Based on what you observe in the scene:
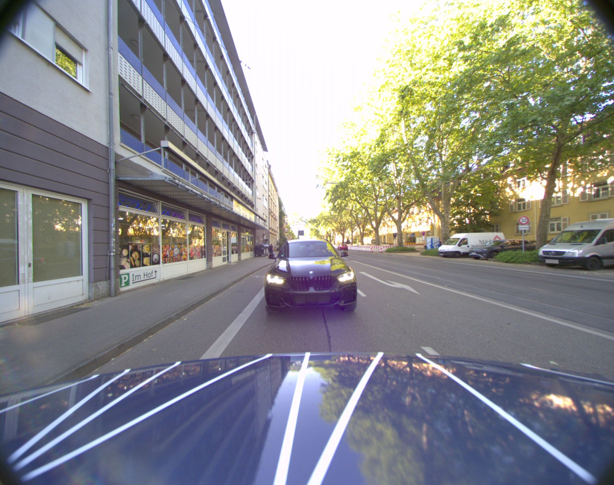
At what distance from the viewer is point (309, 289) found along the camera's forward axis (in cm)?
399

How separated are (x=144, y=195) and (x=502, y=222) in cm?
3925

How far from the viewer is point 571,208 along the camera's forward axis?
2206 cm

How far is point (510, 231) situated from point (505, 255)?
18.4 metres

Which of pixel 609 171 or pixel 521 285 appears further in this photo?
pixel 609 171

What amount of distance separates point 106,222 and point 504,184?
40.4 meters

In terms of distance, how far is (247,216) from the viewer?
15.6 m

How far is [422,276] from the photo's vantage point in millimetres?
10098

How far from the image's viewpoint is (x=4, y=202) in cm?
378

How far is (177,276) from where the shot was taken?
9.02 m

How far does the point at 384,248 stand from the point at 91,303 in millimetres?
41470

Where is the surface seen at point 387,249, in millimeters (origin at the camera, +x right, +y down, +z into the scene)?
(13181, 774, 35752)

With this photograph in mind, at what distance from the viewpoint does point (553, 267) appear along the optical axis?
12440 mm

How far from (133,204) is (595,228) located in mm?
21454

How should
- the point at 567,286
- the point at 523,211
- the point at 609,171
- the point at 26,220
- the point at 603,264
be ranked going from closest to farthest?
the point at 26,220 → the point at 567,286 → the point at 603,264 → the point at 609,171 → the point at 523,211

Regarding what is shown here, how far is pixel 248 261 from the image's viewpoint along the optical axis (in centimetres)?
1921

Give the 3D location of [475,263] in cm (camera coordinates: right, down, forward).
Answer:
(1226, 139, 1577)

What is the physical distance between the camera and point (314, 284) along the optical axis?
13.7 feet

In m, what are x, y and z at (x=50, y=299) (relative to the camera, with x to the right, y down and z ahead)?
(-5.28, 1.11, 4.41)

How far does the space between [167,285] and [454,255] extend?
22515 mm

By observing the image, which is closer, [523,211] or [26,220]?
[26,220]

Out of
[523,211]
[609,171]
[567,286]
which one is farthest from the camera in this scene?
[523,211]
